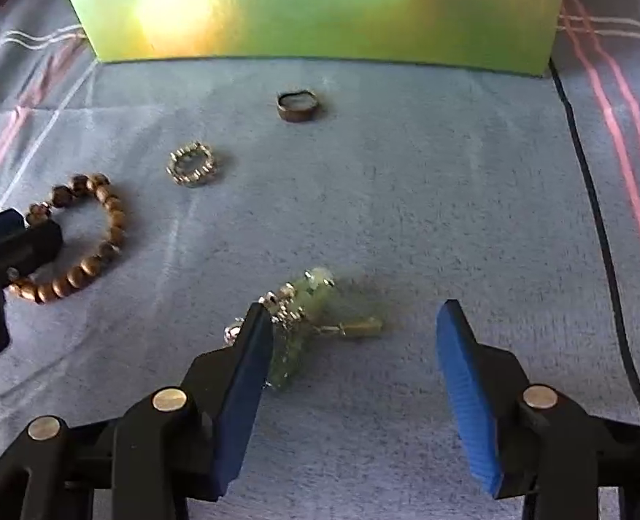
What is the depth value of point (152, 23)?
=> 8.5 inches
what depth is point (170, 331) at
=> 6.0 inches
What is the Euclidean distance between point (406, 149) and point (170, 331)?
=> 4.6 inches
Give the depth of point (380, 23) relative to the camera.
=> 7.4 inches
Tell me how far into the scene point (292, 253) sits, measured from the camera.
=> 6.4 inches
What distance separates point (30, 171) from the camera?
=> 8.3 inches
